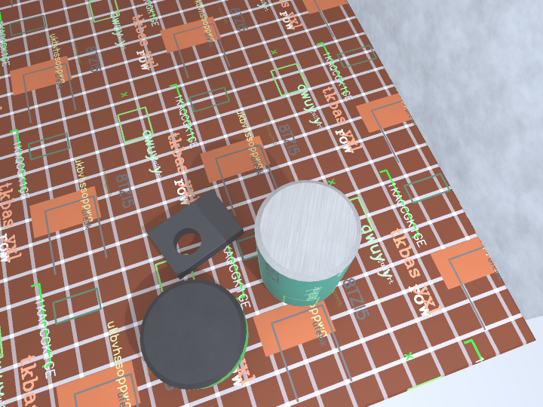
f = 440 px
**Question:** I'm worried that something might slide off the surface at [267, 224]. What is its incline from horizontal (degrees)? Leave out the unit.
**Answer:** 0

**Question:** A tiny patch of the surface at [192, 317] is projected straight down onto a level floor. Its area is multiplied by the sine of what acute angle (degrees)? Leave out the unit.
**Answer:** 90

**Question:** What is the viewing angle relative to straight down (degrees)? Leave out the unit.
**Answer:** 22

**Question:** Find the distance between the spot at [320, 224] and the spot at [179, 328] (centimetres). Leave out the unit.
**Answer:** 14.4

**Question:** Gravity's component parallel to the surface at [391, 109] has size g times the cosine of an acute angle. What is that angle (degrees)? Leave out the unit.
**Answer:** 90

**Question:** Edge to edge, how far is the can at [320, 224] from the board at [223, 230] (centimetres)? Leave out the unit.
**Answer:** 2.4

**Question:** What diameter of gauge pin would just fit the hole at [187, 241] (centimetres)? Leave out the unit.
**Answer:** 2.5

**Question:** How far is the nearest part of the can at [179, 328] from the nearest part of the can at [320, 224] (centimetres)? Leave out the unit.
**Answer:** 2.8

